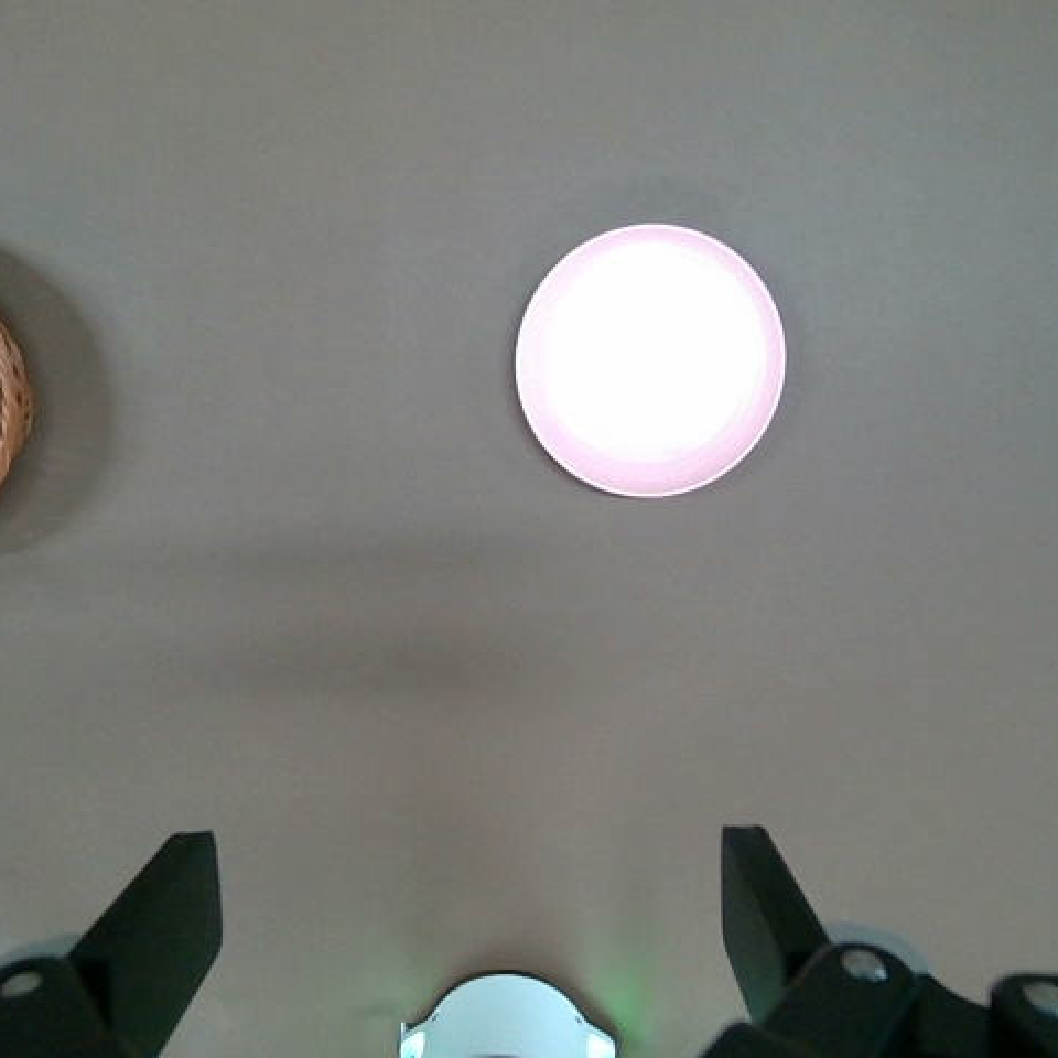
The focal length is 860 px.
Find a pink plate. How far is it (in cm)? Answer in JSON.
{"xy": [651, 351], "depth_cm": 64.1}
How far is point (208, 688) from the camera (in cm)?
70.3
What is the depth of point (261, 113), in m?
0.626
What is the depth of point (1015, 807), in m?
0.702
